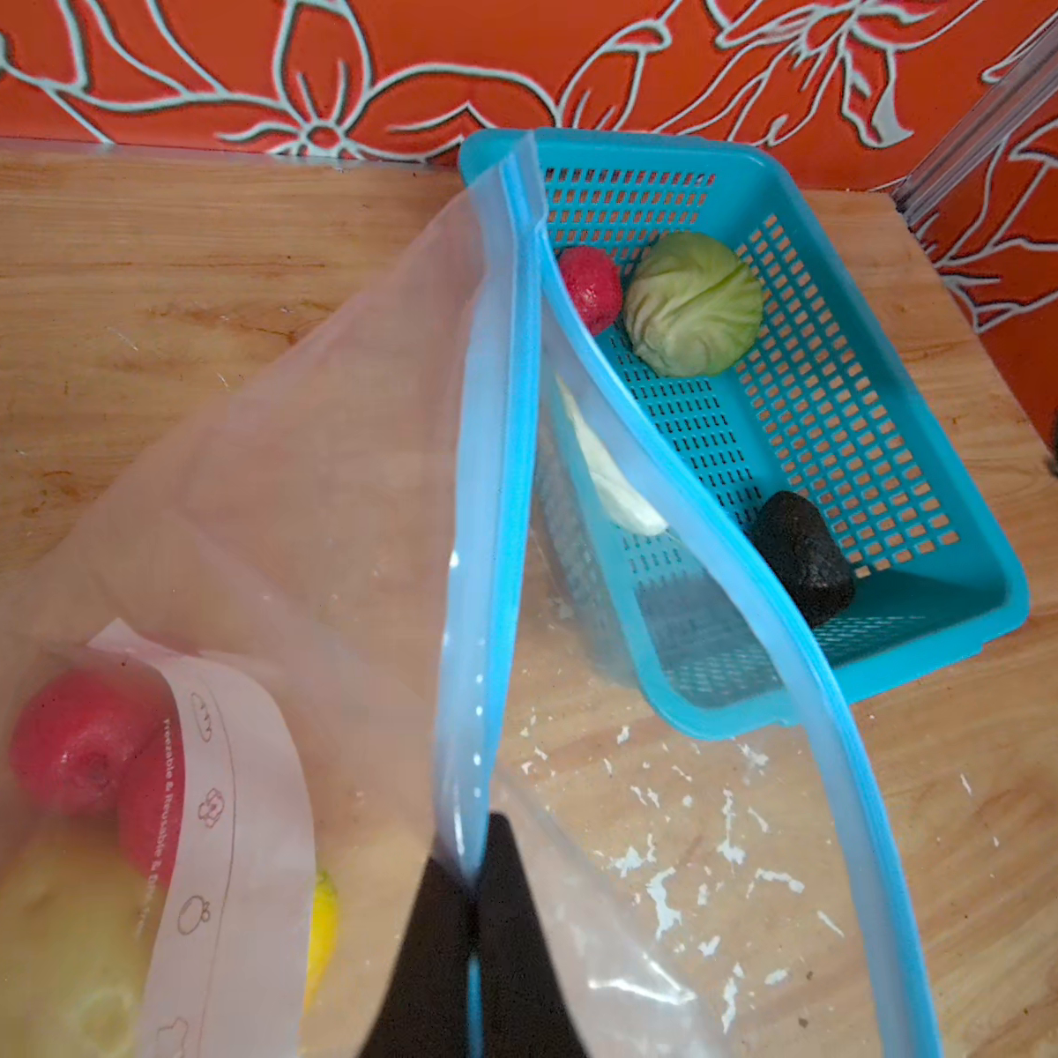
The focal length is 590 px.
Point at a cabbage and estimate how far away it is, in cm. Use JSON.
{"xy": [692, 295], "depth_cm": 40.6}
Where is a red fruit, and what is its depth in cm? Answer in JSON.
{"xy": [586, 266], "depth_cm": 41.9}
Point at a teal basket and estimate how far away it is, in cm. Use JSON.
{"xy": [815, 420], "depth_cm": 43.0}
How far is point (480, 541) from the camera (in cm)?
9.6
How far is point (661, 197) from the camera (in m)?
0.447
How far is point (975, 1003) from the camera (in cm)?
34.5
